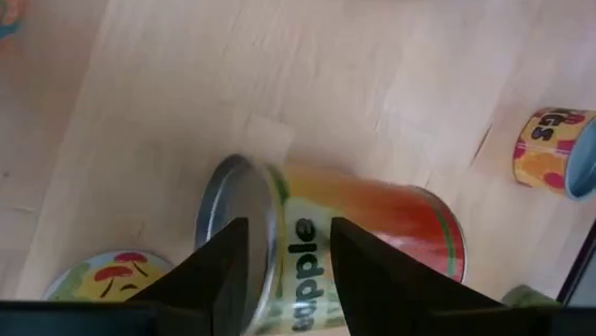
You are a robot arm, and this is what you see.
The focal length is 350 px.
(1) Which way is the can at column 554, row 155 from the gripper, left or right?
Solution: right
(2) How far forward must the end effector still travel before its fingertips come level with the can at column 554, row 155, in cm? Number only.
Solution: 12.7
